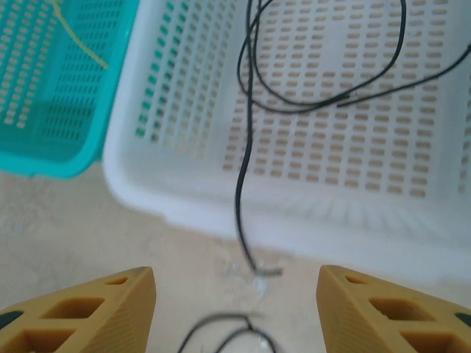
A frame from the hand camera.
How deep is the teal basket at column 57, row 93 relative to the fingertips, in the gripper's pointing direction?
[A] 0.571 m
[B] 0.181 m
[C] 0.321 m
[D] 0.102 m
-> C
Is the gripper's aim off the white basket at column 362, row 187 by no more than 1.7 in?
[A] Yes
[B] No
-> B
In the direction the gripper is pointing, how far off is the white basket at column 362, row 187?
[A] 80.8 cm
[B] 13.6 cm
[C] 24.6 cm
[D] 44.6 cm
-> B
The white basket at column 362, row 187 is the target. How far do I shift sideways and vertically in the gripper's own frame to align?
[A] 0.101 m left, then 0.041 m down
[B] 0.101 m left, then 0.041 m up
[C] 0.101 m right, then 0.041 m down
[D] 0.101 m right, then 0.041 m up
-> C
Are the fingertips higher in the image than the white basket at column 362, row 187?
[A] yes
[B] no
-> B
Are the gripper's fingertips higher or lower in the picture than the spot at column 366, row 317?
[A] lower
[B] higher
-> B
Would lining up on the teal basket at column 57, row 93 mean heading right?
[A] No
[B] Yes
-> A
